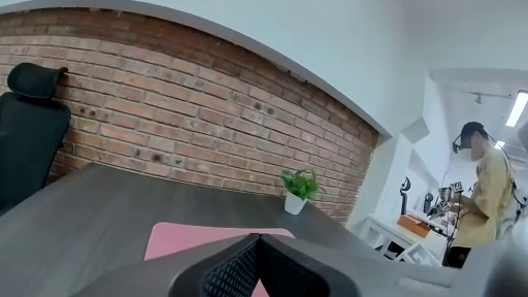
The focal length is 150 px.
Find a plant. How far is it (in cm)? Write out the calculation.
Pixel: (302, 184)
Edges: (297, 170), (308, 198)
Size in pixels = √((308 − 297)² + (198 − 170)²) = 30 px
Physical size ≈ 14.7 cm
Depth = focal length × physical size ÷ size in pixels = 150 × 14.7 ÷ 30 = 73.5 cm
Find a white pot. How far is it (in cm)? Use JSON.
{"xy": [295, 204], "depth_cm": 71.2}
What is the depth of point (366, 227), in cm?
103.2
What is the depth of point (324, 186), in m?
1.046
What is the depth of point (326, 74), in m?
0.684
